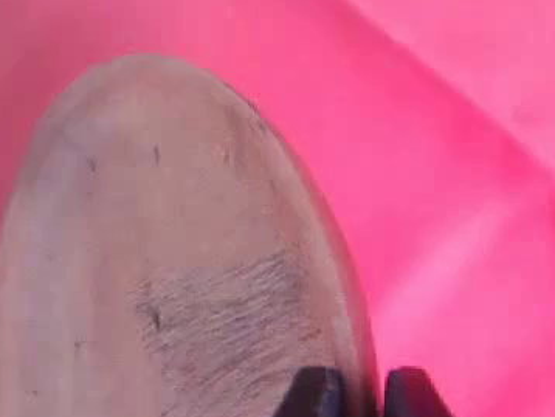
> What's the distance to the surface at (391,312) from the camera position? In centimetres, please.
18.9cm
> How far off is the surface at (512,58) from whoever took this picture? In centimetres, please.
18.0cm
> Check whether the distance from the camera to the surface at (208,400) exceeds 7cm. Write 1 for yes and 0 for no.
1
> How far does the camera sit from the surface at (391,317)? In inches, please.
7.4in
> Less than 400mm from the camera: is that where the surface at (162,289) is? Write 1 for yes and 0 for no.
1
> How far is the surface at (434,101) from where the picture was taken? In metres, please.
0.188m
